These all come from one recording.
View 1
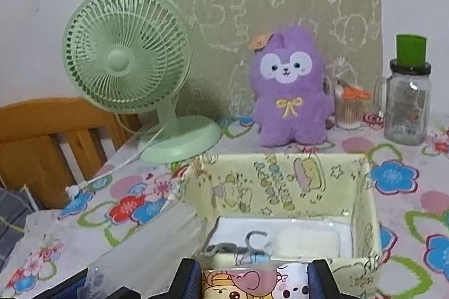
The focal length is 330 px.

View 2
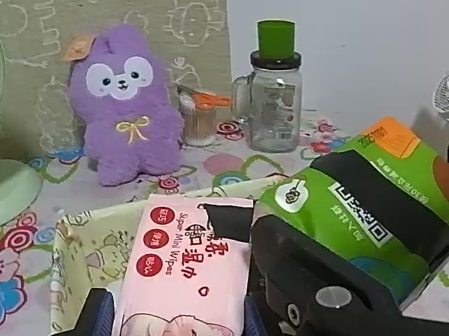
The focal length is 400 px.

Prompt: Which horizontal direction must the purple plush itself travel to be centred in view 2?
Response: right

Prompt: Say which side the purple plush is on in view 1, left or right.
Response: right

